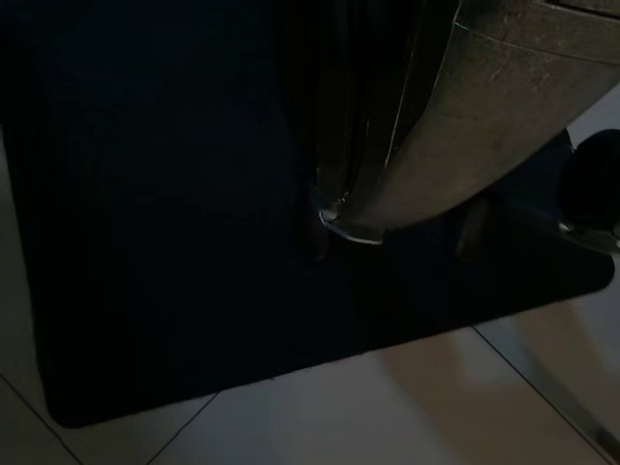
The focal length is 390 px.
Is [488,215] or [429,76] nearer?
[429,76]

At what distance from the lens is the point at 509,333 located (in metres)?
0.623

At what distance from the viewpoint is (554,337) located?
0.620m

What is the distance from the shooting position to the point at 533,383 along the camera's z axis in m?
0.617

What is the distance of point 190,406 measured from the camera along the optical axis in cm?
61.1

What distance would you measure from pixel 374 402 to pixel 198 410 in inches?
11.20

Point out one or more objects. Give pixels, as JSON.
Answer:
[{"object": "black mat", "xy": [146, 243]}]

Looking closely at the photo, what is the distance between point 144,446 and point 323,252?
1.383 feet

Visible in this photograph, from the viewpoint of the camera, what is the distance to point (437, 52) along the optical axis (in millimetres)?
60

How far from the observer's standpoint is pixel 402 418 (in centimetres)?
61.4

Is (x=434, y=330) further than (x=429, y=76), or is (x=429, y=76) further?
(x=434, y=330)

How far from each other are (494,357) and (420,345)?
0.404ft

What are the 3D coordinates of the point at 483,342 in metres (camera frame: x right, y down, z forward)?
(0.283, 0.172, 0.624)

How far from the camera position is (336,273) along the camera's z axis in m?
0.639

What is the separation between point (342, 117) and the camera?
70mm

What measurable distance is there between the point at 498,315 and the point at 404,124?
65.7 cm

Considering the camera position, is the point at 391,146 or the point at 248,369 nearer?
the point at 391,146

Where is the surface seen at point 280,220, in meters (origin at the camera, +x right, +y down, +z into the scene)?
(-0.052, -0.029, 0.646)
